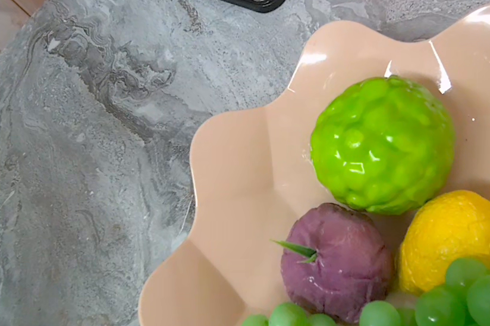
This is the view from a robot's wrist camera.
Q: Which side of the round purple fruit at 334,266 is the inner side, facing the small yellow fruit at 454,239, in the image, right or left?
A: Right
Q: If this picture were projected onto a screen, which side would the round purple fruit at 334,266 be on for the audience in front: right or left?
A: Right
